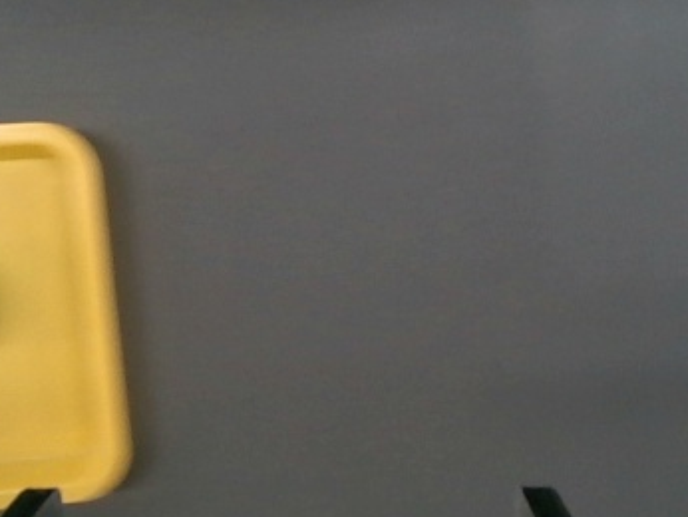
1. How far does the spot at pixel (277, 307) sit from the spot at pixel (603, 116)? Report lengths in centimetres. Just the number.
27.8
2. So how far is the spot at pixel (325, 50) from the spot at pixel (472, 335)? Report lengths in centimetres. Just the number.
23.4
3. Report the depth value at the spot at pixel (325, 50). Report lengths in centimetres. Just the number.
53.4
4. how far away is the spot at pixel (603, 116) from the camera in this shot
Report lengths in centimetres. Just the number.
56.9
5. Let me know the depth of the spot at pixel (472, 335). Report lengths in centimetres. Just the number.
57.9
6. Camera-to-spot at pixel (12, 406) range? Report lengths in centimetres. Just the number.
53.8
